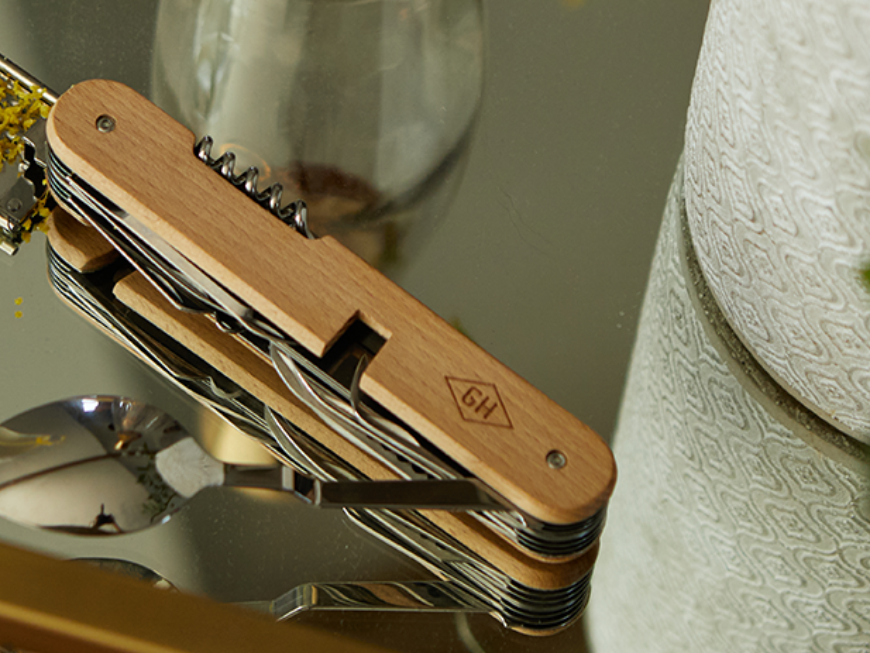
Roughly how long would you say the wood handle at (332, 305) is? In m, please. Use a full sentence. -> The longest side of the wood handle at (332, 305) is approximately 0.110 m.
how far is it the stainless steel spoon at (143, 471) to the wood handle at (332, 305)
In m, please. Use a full sentence. -> The distance separating the stainless steel spoon at (143, 471) and the wood handle at (332, 305) is roughly 0.046 m.
